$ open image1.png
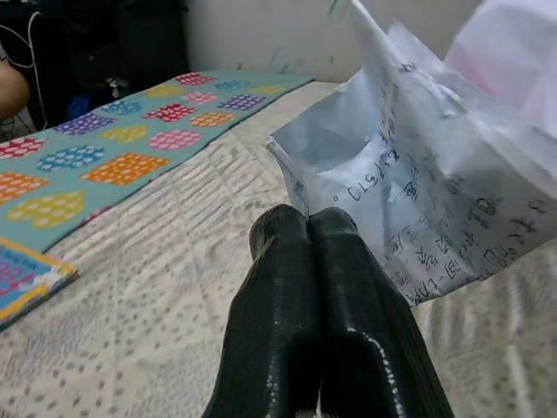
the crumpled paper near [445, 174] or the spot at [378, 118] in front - the crumpled paper near [445, 174]
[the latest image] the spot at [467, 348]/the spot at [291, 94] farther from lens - the spot at [291, 94]
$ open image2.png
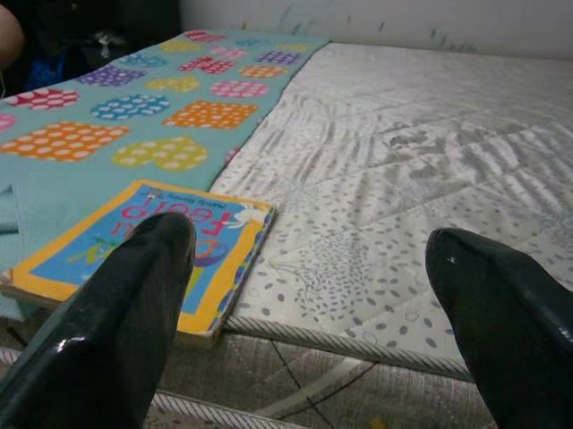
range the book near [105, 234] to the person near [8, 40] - 80 centimetres
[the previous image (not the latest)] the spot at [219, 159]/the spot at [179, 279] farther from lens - the spot at [219, 159]
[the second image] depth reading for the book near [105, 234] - 33 centimetres
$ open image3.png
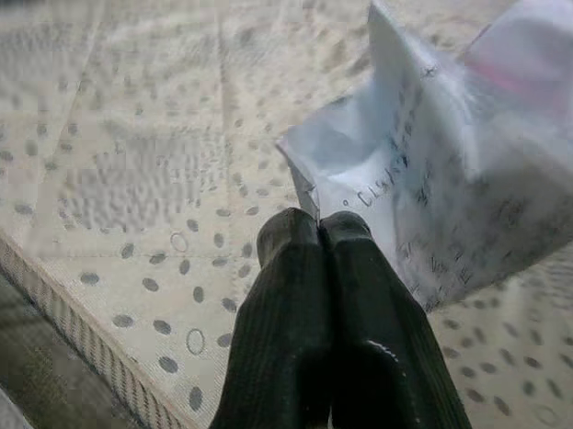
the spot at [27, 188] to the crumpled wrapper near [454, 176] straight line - 21 centimetres
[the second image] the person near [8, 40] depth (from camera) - 83 centimetres
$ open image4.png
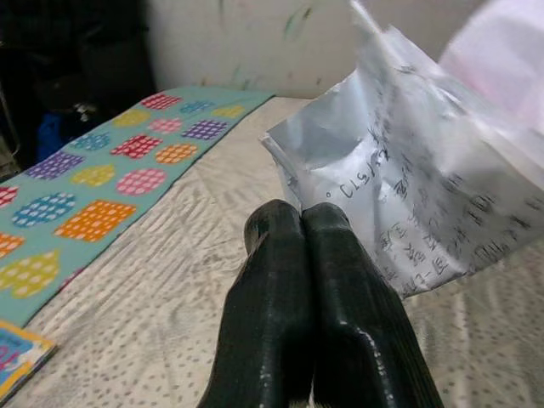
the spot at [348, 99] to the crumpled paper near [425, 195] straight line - 4 centimetres
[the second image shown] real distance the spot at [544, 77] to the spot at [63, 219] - 118 centimetres
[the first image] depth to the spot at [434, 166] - 9 centimetres
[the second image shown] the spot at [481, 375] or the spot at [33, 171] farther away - the spot at [33, 171]
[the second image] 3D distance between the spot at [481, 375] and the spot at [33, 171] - 53 centimetres
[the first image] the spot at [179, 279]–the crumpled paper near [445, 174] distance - 42 centimetres
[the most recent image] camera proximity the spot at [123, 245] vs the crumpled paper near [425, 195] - the crumpled paper near [425, 195]
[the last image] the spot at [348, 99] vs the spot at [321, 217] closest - the spot at [321, 217]
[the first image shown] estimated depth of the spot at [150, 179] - 70 centimetres
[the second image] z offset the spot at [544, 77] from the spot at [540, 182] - 52 centimetres
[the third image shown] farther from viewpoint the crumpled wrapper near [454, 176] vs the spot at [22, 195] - the spot at [22, 195]
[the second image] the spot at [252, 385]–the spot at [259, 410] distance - 2 centimetres
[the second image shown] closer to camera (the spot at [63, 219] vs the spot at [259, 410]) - the spot at [259, 410]
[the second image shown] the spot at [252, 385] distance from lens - 26 centimetres
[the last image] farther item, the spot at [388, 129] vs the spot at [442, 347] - the spot at [442, 347]
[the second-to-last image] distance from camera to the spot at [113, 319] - 17 centimetres
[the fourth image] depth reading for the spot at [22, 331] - 55 centimetres
